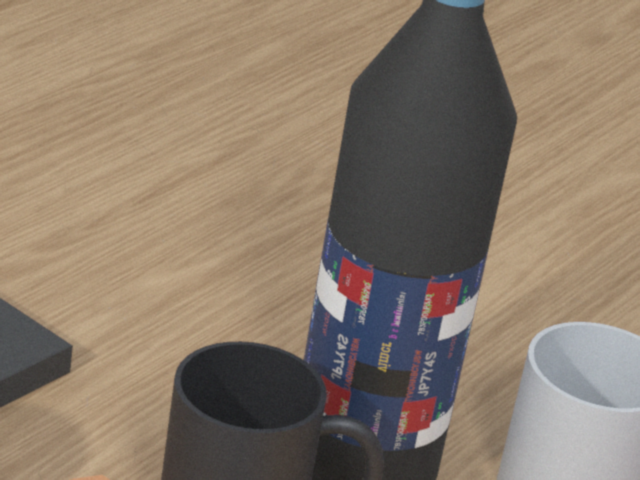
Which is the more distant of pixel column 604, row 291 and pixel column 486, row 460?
pixel column 604, row 291
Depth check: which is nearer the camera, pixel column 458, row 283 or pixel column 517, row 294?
pixel column 458, row 283
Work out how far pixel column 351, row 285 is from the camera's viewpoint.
3.4 ft
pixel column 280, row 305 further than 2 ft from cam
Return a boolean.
true
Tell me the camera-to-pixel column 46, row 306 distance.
4.0 ft
